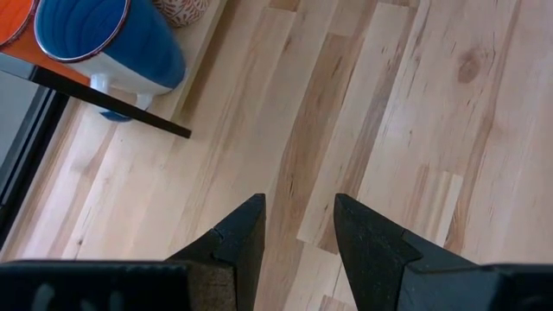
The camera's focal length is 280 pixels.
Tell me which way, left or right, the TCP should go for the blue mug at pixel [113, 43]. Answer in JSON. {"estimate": "left"}
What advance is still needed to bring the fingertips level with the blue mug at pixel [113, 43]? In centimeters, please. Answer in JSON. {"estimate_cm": 12}
